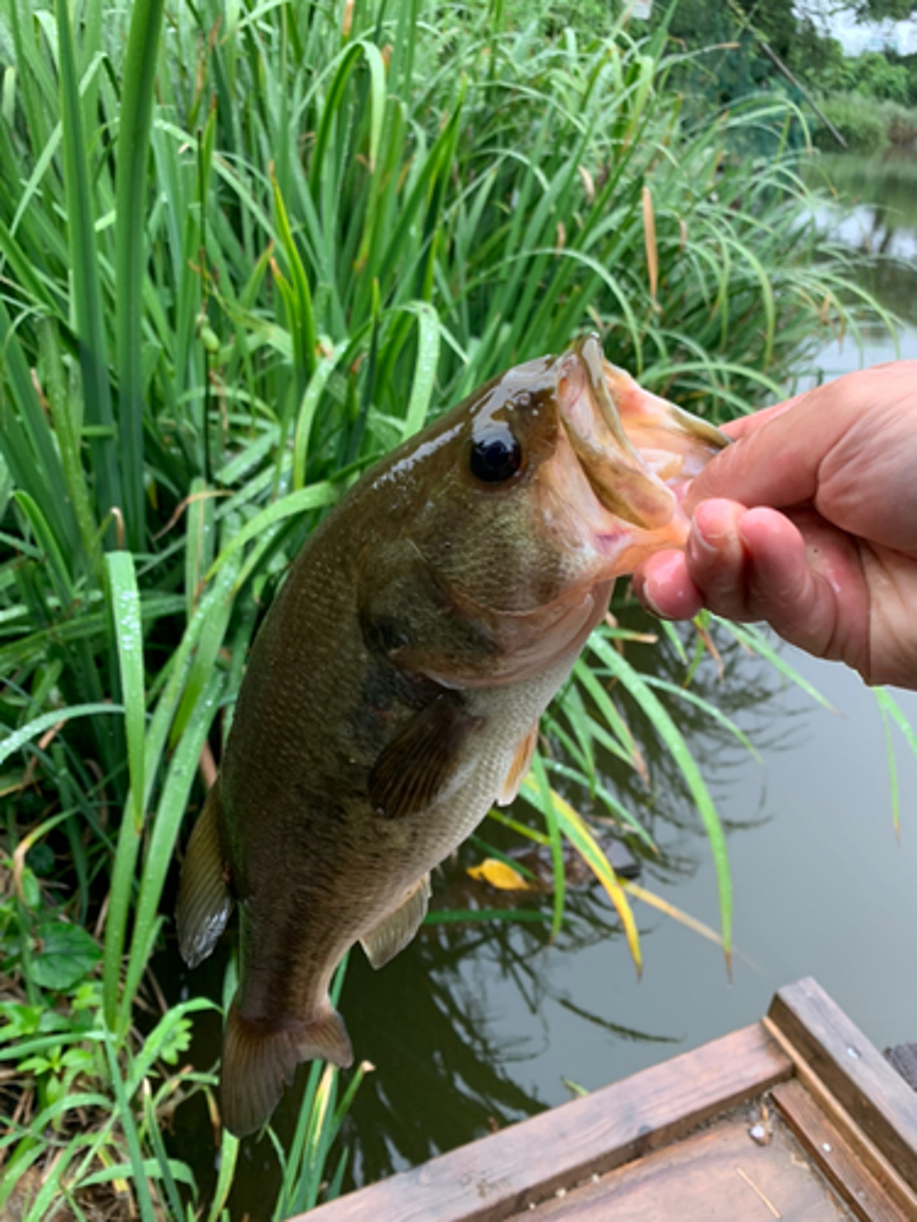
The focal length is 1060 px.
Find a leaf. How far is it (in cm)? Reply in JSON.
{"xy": [592, 861], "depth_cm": 47.2}
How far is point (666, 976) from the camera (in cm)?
58.1
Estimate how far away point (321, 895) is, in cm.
29.0
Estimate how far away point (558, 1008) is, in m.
0.560
